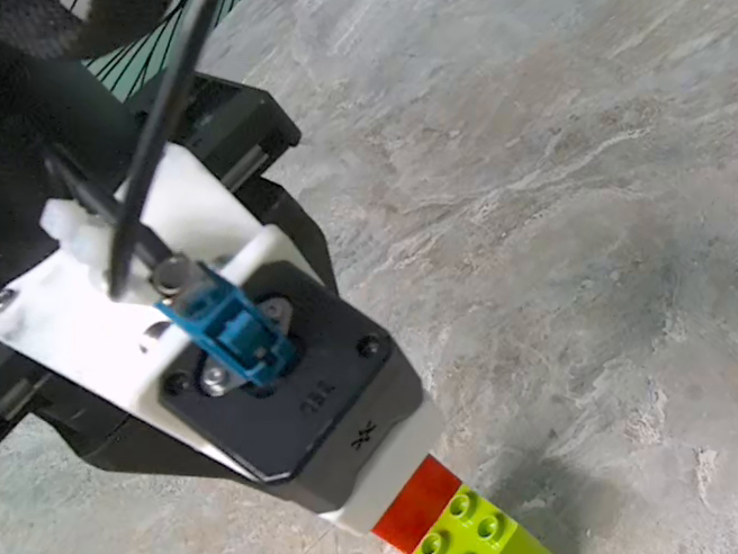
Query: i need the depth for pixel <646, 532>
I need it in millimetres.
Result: 288 millimetres.
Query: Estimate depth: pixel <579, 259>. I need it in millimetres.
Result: 392 millimetres.
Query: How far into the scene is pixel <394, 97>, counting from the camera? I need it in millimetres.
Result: 578 millimetres.
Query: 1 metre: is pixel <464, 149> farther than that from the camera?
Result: No.
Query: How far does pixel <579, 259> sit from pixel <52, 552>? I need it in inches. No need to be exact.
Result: 13 inches.
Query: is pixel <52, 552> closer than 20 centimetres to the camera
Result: No.
